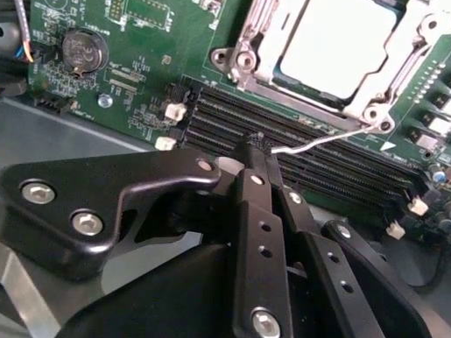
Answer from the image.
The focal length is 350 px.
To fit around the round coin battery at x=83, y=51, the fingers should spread 0.9 inches.
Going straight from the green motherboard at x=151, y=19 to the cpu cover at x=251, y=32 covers 2.0 inches.
